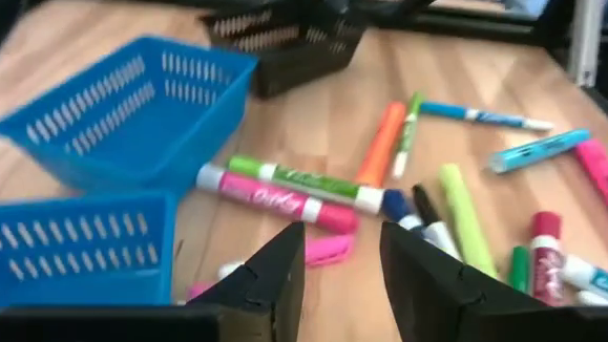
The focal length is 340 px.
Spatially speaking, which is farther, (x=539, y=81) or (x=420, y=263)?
(x=539, y=81)

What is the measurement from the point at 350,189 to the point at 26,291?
20.7cm

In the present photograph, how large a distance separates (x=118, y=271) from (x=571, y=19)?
24.07 inches

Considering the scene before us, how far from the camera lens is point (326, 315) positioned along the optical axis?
0.197 metres

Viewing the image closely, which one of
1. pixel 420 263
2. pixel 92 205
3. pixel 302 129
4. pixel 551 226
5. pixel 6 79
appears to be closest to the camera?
pixel 420 263

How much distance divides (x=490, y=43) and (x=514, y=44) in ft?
0.124

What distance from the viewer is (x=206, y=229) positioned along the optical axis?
23.5 cm

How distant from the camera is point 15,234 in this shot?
0.584ft

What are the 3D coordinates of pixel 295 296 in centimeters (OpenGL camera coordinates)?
(-0.2, -3.0, -8.0)

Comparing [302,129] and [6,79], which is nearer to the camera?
[302,129]

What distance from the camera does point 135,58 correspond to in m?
0.305

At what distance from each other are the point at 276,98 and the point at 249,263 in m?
0.297

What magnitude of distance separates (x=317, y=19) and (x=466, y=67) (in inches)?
7.96

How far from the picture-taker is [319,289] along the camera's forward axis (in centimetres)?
20.9

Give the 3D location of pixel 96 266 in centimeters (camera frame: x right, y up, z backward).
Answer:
(-12.2, -5.7, -20.1)

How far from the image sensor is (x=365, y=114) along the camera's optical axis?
34.4 cm

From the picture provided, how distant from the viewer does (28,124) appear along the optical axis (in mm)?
228

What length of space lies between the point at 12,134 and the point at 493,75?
1.581 feet

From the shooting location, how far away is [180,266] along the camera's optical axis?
8.40 inches

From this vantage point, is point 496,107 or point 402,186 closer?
point 402,186

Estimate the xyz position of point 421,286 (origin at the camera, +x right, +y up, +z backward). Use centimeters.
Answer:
(2.6, -2.6, -7.4)

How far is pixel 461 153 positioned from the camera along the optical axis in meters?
0.311

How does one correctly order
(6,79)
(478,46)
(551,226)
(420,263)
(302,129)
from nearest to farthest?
1. (420,263)
2. (551,226)
3. (302,129)
4. (6,79)
5. (478,46)
